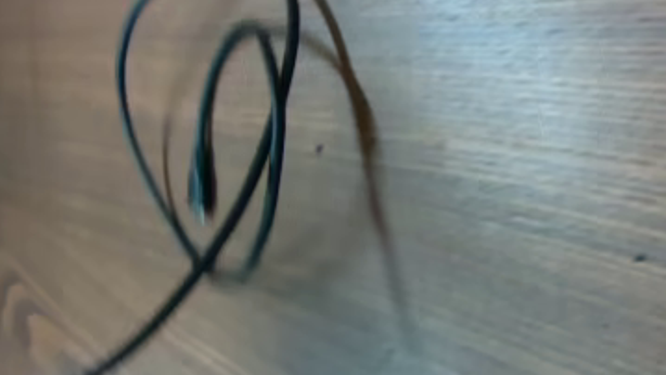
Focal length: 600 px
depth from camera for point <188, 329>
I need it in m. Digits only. 0.398
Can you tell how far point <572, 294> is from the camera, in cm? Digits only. 19.5
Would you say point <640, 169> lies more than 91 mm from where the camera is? Yes.
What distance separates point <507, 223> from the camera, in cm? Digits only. 21.4
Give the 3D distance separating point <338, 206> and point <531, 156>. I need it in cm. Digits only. 10.4
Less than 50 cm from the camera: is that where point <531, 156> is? Yes.
